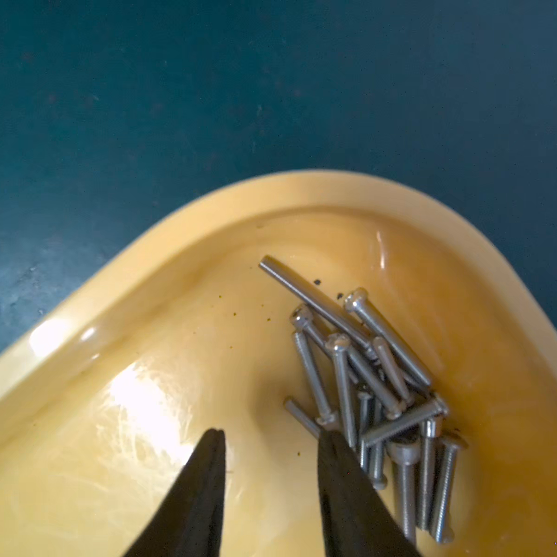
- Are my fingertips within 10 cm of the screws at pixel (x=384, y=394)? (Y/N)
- Y
